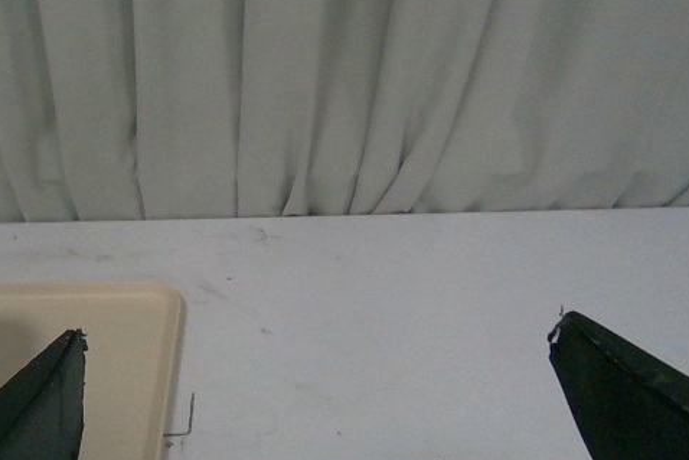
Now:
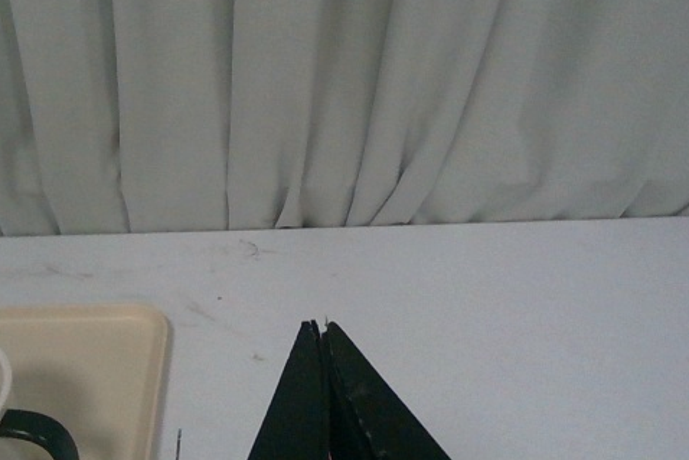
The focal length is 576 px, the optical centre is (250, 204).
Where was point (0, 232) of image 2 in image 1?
[22, 218]
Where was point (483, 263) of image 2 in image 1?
[480, 248]
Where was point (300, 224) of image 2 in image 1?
[306, 211]
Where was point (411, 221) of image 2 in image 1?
[412, 209]
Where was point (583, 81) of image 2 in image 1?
[573, 75]
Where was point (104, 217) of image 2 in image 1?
[120, 203]
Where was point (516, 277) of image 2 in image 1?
[511, 261]
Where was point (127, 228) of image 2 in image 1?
[142, 215]
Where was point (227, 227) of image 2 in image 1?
[236, 214]
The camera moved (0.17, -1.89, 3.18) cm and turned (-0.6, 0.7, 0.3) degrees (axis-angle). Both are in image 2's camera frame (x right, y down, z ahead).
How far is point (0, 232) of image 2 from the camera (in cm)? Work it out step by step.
In image 1: (22, 218)
Lens distortion: small
Without the rotation = (22, 218) rotated by (0.6, -0.7, -0.3) degrees = (14, 213)
Parallax in y = 213 - 232 = -19 px
Pixels from centre = 213 - 204 = 9 px
Depth = (focal length × move down - pixels from centre × move ahead) / parallax = (576 × (-1.89) - 9 × 3.18) / (-19) = (-1088.64 - 28.62) / (-19) = -1117.26 / (-19) = 58.8 cm
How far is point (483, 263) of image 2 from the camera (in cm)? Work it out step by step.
In image 1: (480, 248)
Lens distortion: small
Without the rotation = (480, 248) rotated by (0.6, -0.7, -0.3) degrees = (472, 241)
Parallax in y = 241 - 263 = -22 px
Pixels from centre = 241 - 204 = 37 px
Depth = (focal length × move down - pixels from centre × move ahead) / parallax = (576 × (-1.89) - 37 × 3.18) / (-22) = (-1088.64 - 117.66) / (-22) = -1206.3 / (-22) = 54.8 cm
